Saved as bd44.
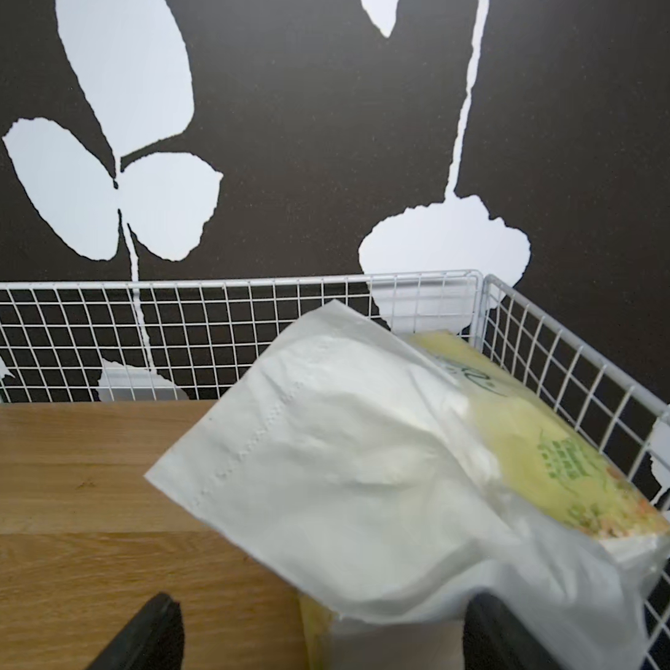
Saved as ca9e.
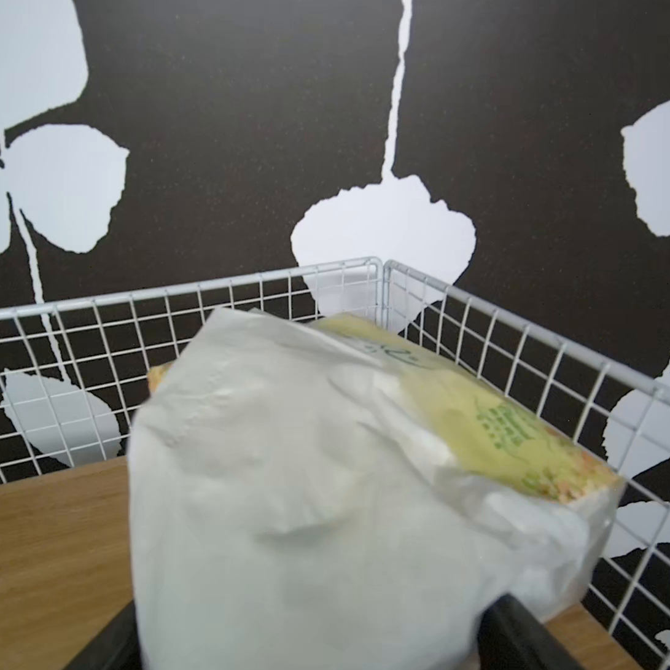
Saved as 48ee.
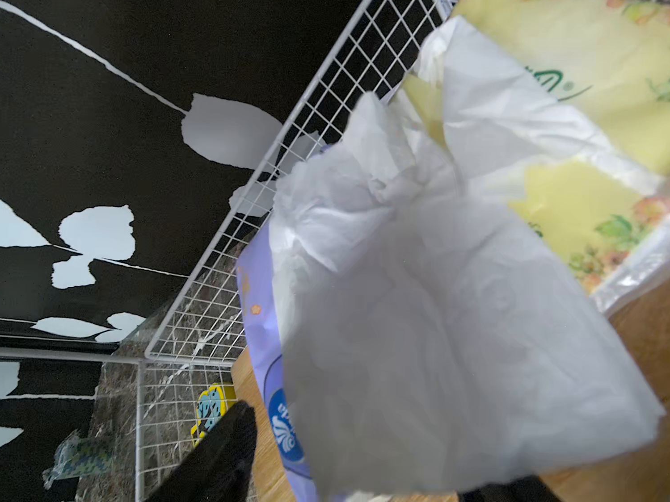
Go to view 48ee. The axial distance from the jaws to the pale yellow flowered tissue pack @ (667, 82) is 32 mm.
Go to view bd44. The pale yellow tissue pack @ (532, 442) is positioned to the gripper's right.
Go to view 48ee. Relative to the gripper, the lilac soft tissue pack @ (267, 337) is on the left.
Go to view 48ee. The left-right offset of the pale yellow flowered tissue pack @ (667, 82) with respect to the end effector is 89 mm to the right.
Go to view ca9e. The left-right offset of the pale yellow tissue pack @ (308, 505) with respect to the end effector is 2 mm to the left.
